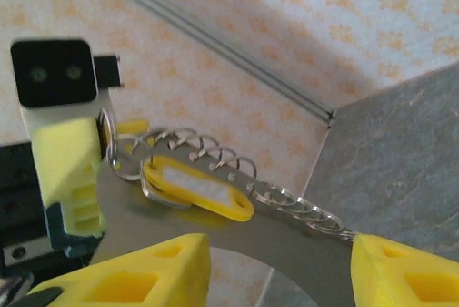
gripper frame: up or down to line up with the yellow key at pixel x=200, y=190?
down
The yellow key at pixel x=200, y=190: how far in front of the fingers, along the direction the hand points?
around 5.1 cm
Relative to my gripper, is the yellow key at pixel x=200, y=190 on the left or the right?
left
